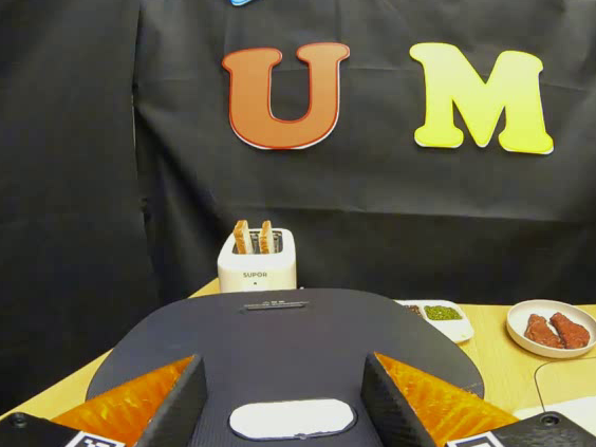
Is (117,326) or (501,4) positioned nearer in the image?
(501,4)

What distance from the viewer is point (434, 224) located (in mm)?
708

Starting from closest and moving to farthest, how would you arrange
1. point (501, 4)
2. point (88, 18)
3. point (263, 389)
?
point (263, 389)
point (501, 4)
point (88, 18)

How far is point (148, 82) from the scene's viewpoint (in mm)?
785

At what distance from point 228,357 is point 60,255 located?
0.757m

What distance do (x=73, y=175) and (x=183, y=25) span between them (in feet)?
1.776

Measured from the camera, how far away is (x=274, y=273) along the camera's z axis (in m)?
0.507

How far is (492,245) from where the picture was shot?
2.223ft

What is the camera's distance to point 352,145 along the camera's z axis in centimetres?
72.3

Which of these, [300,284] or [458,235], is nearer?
[458,235]

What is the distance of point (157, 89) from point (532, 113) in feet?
3.052

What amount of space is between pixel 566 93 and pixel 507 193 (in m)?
0.328

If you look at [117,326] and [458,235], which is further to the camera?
[117,326]

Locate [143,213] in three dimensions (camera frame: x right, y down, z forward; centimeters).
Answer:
(-42.8, -3.0, 86.4)

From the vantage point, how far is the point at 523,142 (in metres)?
0.612

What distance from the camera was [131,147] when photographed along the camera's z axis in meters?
0.808

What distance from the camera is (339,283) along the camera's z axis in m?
0.799

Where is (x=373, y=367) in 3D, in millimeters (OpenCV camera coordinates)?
(33, 72, 134)

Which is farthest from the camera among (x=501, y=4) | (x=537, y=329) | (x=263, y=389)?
(x=501, y=4)

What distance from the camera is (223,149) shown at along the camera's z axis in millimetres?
796

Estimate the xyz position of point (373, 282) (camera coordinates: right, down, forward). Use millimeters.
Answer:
(180, 160, 776)

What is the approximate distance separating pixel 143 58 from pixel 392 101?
0.688m

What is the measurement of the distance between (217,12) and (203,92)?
280 mm
